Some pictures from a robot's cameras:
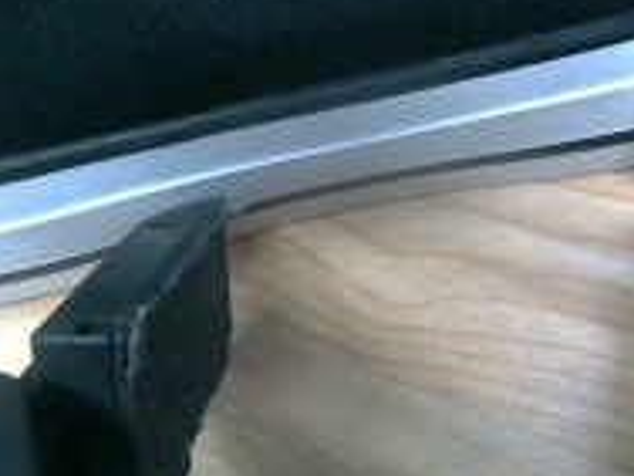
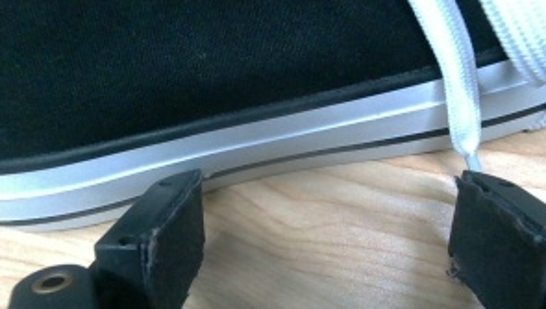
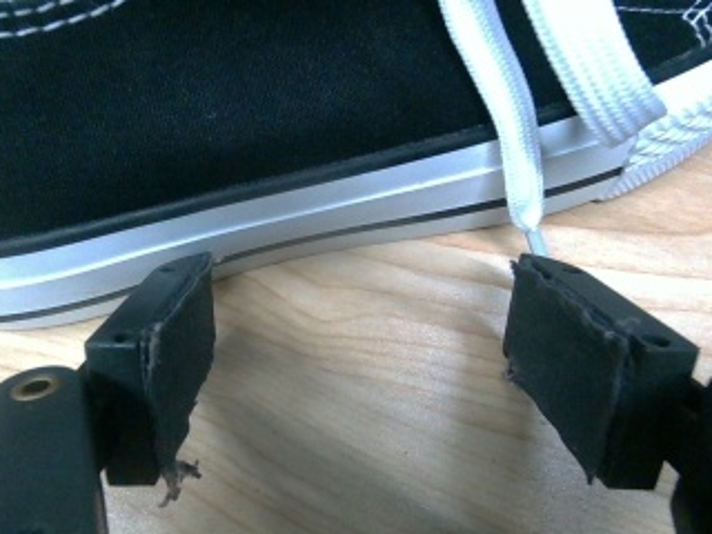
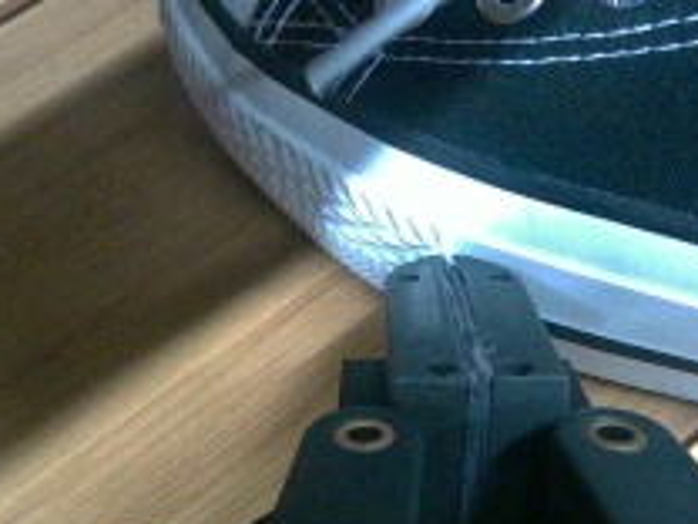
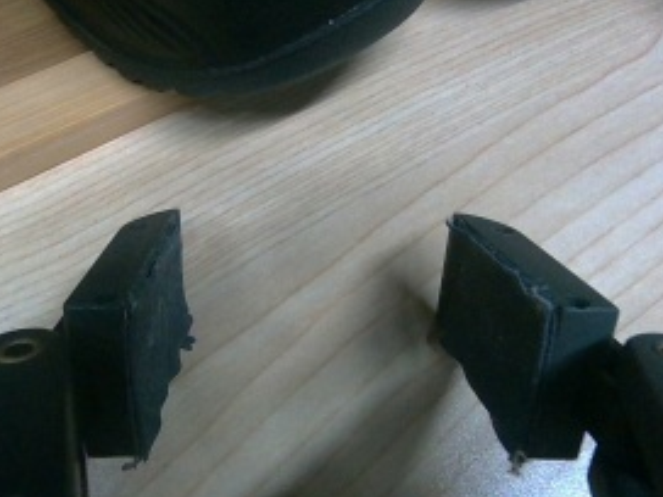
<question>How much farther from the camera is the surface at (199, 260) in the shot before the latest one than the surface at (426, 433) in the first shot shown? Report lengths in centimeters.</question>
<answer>3.9 cm.</answer>
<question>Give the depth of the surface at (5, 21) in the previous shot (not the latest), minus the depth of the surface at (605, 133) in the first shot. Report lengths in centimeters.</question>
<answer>8.8 cm.</answer>
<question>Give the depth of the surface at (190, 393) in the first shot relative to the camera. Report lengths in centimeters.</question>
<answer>7.7 cm.</answer>
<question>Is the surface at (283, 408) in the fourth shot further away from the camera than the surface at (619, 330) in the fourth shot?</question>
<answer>Yes.</answer>
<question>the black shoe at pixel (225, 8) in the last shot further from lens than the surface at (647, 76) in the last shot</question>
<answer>No.</answer>
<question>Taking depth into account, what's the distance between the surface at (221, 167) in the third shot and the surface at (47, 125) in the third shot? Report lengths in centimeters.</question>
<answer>2.8 cm.</answer>
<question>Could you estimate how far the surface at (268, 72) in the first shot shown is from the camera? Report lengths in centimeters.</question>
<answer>8.9 cm.</answer>
